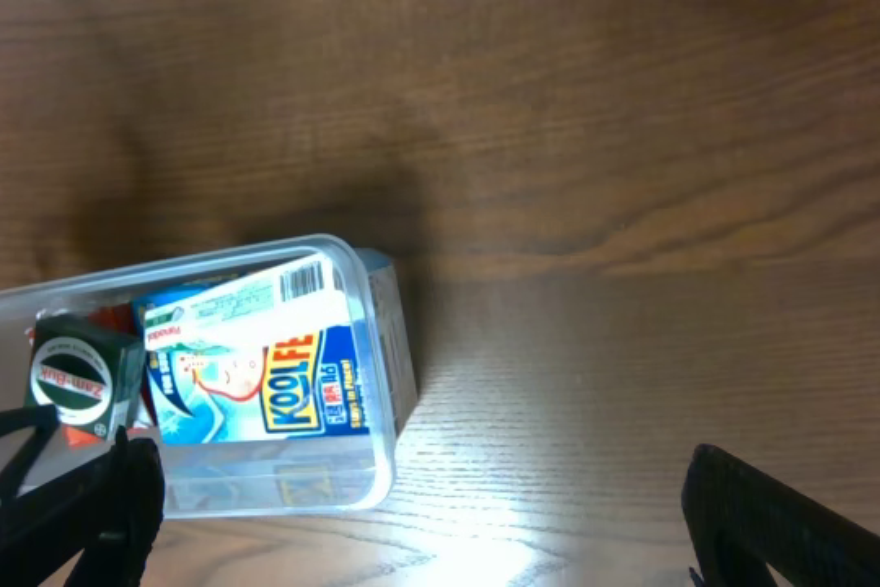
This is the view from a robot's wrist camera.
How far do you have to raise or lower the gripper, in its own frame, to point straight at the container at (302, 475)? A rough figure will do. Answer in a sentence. In the tool frame, the vertical correction needed to align with the container at (302, 475) is 15cm down.
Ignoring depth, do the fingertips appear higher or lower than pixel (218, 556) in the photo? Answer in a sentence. In the photo, the fingertips appear higher than pixel (218, 556).
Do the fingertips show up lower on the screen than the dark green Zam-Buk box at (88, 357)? Yes.
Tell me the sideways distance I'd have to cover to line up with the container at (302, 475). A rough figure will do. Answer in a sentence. The lateral shift required before the jaws line up with the container is 7cm to the left.
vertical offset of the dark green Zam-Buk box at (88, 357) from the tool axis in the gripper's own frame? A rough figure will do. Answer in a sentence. The up/down offset of the dark green Zam-Buk box at (88, 357) from the tool axis, in the tool frame, is 10cm down.
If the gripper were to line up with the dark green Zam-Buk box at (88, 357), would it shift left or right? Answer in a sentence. The side of the gripper that the dark green Zam-Buk box is on is the left.
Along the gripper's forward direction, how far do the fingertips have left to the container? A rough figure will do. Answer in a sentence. The fingertips would come level with the container after a forward move of 16cm.
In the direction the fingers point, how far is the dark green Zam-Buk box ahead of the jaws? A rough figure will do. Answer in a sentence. Along the tool axis, the dark green Zam-Buk box sits beyond the tool tip by 20cm.
